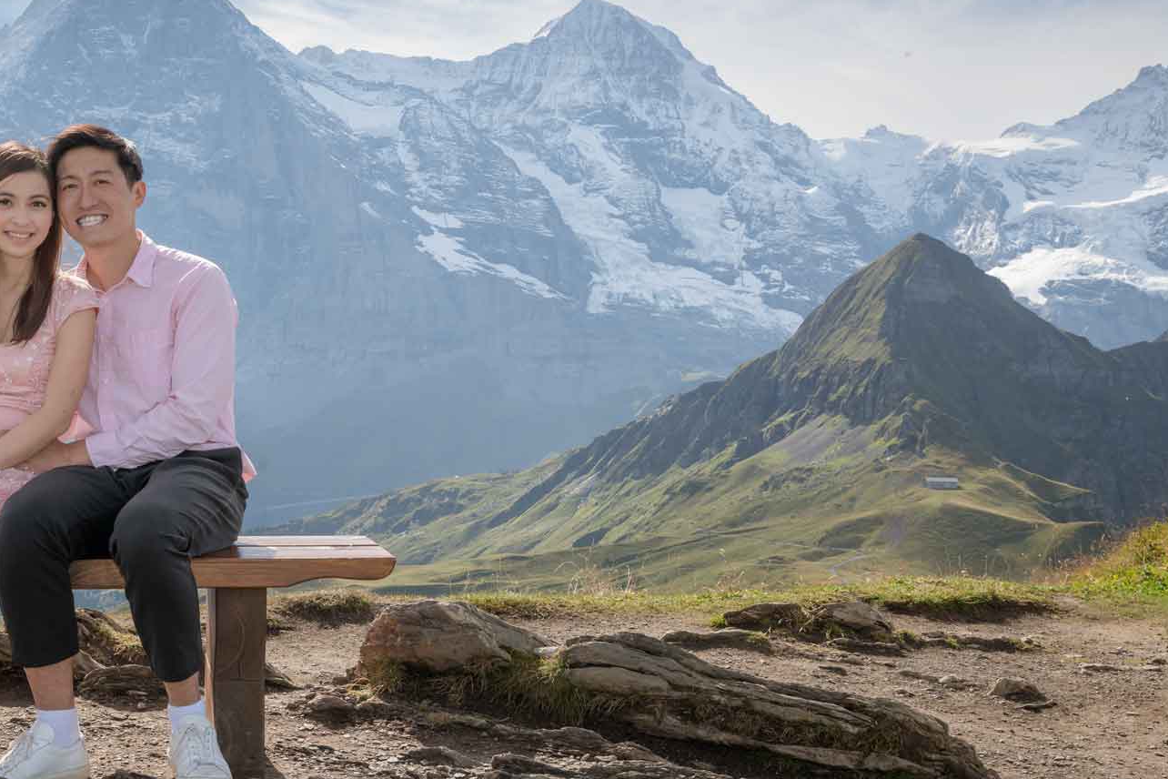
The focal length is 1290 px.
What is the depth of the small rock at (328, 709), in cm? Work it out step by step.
Endpoints: (306, 704), (355, 714)
True size ~ 33.6 cm
Apparent size = sqrt((355 - 306)**2 + (714 - 704)**2) = 50 px
Distance = focal length * true size / apparent size = 1290 * 33.6 / 50 = 866.9 cm
